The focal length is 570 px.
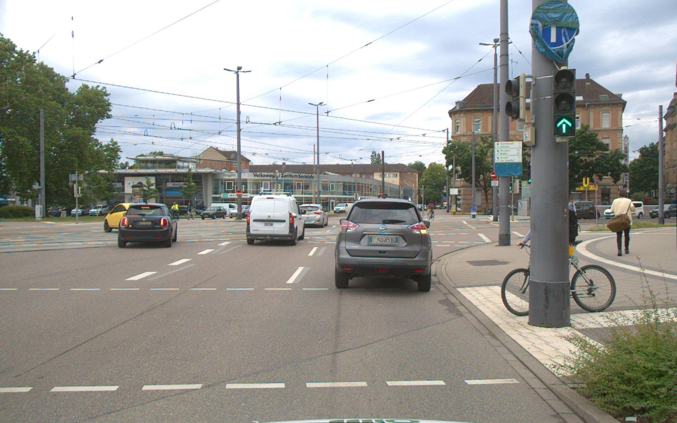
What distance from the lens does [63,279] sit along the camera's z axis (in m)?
11.9

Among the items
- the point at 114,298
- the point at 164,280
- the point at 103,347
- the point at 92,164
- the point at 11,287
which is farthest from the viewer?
the point at 92,164

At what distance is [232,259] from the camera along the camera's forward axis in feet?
53.3

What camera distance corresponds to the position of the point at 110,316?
7.90 meters

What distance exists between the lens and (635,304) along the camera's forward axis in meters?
8.57

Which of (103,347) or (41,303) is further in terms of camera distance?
(41,303)

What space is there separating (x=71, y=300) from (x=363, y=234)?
16.0 ft

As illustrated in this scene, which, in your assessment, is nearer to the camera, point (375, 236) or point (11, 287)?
point (375, 236)

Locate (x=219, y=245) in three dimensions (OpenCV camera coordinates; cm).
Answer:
(-448, 129, 2040)

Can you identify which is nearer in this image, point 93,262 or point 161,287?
point 161,287

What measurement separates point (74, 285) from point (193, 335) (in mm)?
5400

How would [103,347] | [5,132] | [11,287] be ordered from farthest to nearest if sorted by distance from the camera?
[5,132]
[11,287]
[103,347]

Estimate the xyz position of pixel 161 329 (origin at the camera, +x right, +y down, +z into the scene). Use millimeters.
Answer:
(-2242, 1424, 6995)

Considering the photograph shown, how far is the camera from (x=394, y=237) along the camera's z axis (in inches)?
385

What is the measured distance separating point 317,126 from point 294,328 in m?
70.1

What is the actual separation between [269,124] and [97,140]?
5673cm

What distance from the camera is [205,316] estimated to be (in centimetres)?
795

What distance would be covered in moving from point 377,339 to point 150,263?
9.89 m

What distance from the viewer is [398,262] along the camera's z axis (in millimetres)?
9731

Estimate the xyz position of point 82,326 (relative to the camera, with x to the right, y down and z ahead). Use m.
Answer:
(-3.28, 1.42, 7.14)

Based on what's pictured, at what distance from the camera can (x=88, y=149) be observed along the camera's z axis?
73858mm

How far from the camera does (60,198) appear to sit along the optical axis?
7476 cm

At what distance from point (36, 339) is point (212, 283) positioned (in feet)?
16.5
